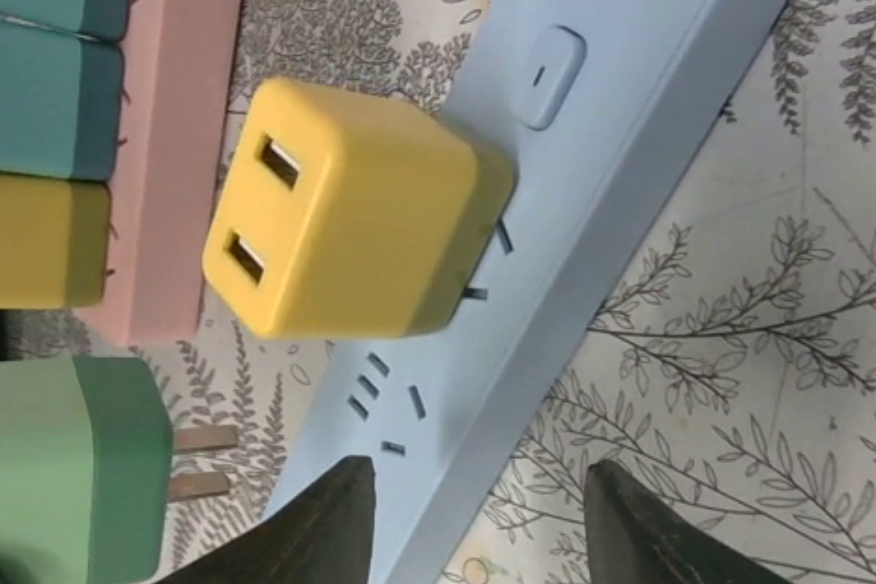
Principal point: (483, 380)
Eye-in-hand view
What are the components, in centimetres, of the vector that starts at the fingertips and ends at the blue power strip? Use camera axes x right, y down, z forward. (2.7, -8.2, -1.3)
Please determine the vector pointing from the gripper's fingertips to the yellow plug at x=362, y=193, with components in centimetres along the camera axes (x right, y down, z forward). (-1.8, -4.8, -2.1)
